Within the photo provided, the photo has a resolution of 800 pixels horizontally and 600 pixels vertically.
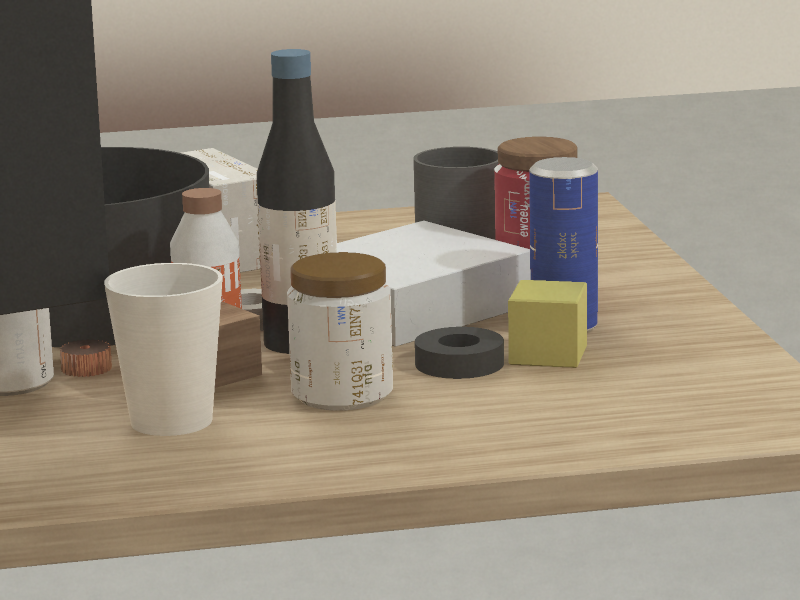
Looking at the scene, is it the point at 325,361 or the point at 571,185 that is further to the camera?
the point at 571,185

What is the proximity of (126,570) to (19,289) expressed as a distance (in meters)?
1.964

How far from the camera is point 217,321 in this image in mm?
1617

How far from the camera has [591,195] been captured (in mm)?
1780

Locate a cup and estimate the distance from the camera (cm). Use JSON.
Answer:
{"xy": [167, 343], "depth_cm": 159.1}

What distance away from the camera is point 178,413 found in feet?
5.294

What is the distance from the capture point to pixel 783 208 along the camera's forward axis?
5.430 meters

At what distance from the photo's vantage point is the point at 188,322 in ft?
5.215

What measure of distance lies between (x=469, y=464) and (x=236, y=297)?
0.989 feet

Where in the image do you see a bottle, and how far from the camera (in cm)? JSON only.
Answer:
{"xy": [291, 191], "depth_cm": 174.5}

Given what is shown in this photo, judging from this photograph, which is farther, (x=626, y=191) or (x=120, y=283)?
(x=626, y=191)

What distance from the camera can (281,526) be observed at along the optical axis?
4.939 feet

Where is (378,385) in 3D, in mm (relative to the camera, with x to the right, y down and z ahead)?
(-16, 62, 1660)

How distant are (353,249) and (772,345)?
13.90 inches

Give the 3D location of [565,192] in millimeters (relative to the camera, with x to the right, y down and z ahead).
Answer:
(127, -83, 1770)

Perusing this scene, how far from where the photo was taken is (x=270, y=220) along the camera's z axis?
1.759 m

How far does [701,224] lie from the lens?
5314mm

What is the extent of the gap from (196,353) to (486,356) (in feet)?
0.782

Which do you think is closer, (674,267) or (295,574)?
(674,267)
